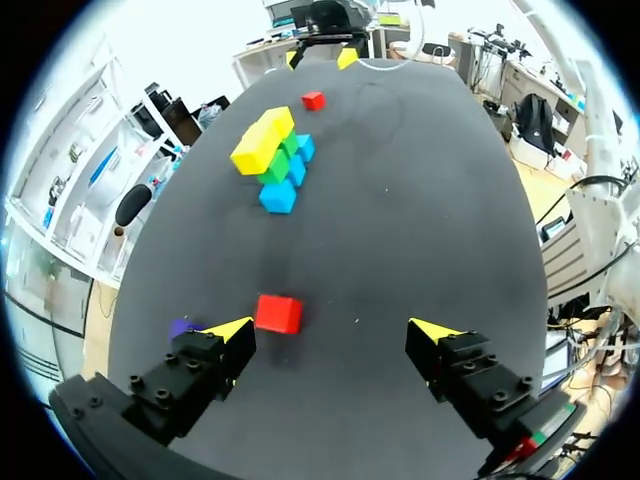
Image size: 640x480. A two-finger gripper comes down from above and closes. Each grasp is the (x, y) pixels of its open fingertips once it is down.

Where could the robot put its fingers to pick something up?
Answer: [[269, 282], [302, 353]]

